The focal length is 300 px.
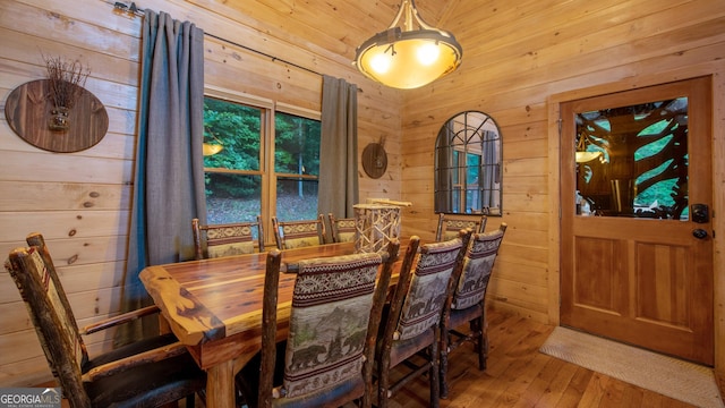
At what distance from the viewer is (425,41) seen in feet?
5.31

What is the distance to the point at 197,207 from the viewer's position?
92.7 inches

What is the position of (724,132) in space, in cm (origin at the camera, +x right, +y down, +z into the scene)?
(243, -48, 200)

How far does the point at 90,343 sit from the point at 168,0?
8.48 feet

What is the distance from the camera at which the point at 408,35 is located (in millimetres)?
1559

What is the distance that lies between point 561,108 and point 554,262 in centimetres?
142

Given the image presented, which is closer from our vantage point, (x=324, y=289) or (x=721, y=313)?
(x=324, y=289)

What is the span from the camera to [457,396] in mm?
1790

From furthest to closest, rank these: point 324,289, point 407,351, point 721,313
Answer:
1. point 721,313
2. point 407,351
3. point 324,289

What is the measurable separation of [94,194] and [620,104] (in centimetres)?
402

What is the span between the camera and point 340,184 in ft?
10.7

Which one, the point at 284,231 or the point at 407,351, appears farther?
the point at 284,231

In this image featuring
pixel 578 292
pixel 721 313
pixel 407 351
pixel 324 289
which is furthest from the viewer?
pixel 578 292

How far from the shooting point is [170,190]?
7.20 ft

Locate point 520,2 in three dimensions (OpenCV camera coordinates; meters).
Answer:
(1.58, -2.01, 2.98)

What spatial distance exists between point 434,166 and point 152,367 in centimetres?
329

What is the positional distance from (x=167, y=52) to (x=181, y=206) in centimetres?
115

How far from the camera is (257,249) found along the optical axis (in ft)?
8.75

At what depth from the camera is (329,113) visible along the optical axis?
3246mm

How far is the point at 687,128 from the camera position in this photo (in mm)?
2170

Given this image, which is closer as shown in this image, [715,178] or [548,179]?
[715,178]

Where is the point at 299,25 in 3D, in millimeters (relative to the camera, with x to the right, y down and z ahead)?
(-633, -1795, 2998)

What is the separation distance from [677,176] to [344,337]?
2.76m
